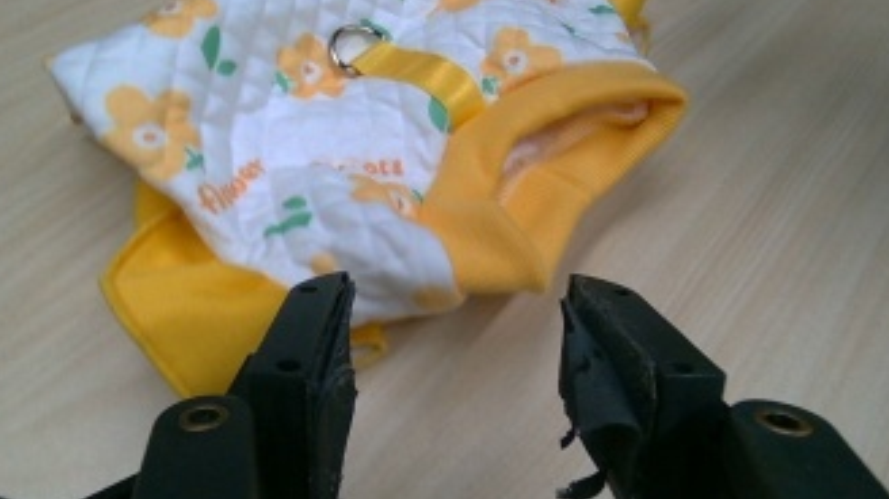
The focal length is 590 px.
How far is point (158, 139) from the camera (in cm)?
16.2
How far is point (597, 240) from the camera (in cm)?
20.2
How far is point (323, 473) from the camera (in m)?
0.078
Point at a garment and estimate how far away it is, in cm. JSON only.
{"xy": [318, 172], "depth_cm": 16.5}
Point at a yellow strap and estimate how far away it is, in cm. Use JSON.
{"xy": [432, 71], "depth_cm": 19.6}
